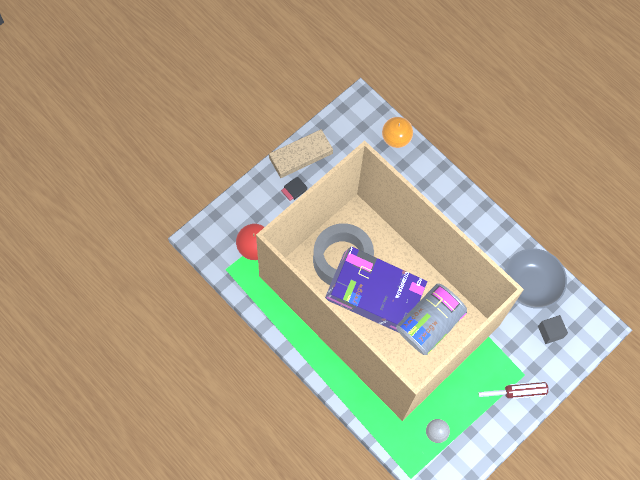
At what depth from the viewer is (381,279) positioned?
1907mm

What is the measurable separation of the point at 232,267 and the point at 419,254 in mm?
357

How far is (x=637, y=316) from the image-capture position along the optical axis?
270.0cm

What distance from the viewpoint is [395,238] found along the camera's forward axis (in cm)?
204.6

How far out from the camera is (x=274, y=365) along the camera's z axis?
262.8 centimetres

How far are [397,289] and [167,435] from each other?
90.8 cm

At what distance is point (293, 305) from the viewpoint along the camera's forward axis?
6.427 feet

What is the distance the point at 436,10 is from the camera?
9.856 feet

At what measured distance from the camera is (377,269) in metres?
1.909

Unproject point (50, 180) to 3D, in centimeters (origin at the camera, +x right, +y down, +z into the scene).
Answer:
(-70.5, -15.6, 278.6)

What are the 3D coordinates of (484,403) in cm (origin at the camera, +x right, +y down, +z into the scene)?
(30.0, 29.8, 194.0)

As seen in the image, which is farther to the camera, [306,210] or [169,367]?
[169,367]

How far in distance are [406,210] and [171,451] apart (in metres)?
0.975

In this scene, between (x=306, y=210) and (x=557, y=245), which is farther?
(x=557, y=245)

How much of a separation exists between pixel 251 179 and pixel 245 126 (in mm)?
795

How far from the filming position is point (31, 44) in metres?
2.928

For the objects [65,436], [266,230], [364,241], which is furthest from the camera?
[65,436]
